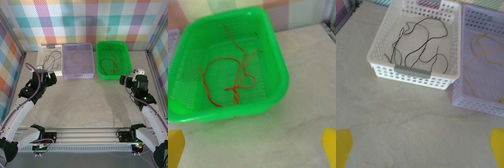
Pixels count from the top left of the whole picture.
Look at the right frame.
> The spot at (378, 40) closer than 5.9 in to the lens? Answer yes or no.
no
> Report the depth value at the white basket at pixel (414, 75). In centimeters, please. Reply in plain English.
The range from the camera to the white basket at pixel (414, 75) is 30.2 cm.
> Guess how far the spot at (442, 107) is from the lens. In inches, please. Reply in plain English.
The distance between the lens and the spot at (442, 107) is 13.8 in.
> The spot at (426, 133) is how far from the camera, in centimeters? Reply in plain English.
The spot at (426, 133) sits 31.4 cm from the camera.
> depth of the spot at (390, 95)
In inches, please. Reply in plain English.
Measured from the camera, the spot at (390, 95) is 13.7 in away.
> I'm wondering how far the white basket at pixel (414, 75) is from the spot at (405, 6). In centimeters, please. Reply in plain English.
Between the spot at (405, 6) and the white basket at pixel (414, 75), the distance is 30.0 cm.
